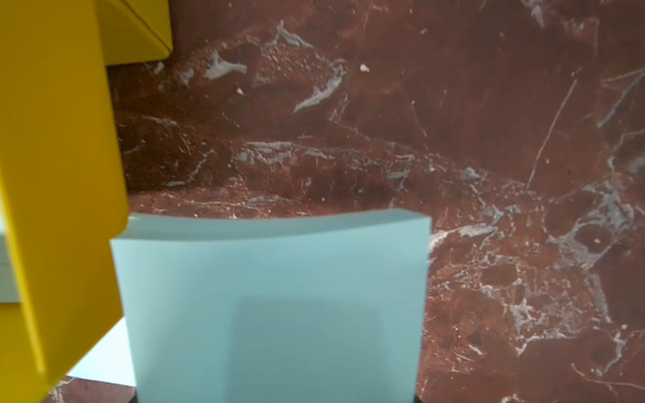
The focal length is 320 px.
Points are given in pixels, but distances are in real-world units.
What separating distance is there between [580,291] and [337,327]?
20.9cm

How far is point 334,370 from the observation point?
0.280 ft

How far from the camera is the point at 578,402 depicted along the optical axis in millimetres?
229

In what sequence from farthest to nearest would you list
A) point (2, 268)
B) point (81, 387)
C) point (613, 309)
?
point (613, 309) → point (81, 387) → point (2, 268)

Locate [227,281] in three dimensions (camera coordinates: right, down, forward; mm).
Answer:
(-24, 18, 76)

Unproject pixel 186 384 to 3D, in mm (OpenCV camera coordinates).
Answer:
(-37, 46, 80)

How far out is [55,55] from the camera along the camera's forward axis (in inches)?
3.44

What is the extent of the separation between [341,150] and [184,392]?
6.10 inches

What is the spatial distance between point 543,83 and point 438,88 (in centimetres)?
5.9

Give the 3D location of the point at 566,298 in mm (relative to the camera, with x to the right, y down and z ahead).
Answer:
(148, 57, 224)

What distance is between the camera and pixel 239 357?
8.0cm

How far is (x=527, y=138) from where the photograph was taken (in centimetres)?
21.5

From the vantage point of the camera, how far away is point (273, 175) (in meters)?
0.20

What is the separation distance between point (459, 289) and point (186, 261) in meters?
0.19

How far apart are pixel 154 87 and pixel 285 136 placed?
0.286 ft

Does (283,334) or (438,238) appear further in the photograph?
(438,238)

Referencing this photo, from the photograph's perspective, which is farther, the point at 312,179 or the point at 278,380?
the point at 312,179

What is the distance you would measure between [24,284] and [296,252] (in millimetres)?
66

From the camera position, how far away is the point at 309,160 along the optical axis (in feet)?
0.67

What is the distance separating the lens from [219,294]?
7.6 centimetres

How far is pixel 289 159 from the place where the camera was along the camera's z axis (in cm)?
20.3

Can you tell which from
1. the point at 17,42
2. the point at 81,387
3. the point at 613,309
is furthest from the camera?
the point at 613,309
